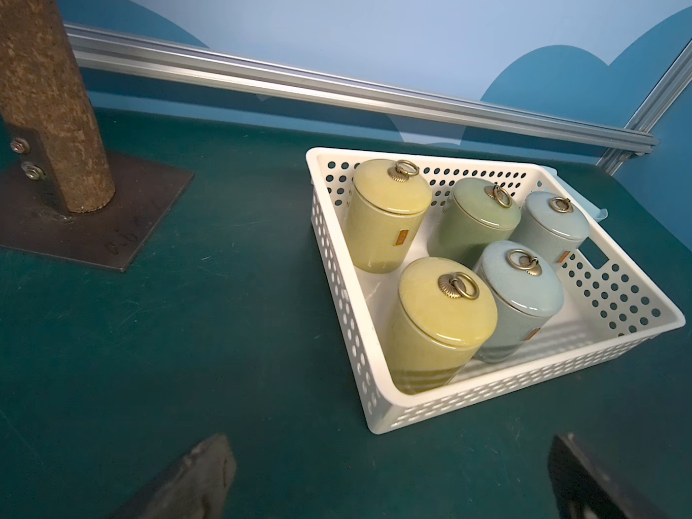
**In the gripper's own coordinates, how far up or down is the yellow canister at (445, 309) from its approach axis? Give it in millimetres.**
Go 48 millimetres down.

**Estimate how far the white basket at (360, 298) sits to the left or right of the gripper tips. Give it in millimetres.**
My estimate is 21 millimetres to the left.

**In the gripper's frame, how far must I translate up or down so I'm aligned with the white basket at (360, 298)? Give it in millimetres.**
The up/down offset of the white basket at (360, 298) from the tool axis, in the tool frame, is 39 millimetres down.

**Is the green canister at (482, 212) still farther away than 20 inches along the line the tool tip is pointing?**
no

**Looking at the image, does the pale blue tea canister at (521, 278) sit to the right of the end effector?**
yes

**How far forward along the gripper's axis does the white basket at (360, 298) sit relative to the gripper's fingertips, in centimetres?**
Close to 12.4 centimetres.

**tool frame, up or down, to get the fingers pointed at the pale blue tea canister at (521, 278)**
You'd move down.

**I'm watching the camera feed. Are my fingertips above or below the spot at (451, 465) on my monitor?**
The fingertips appear above the spot at (451, 465) in the photo.

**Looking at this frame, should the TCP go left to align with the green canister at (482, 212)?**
no

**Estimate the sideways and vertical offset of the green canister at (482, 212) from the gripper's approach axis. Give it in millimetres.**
Move 91 millimetres to the right and 28 millimetres down.

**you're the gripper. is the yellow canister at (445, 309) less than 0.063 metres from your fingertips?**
no

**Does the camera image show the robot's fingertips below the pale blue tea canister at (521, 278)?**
Yes.

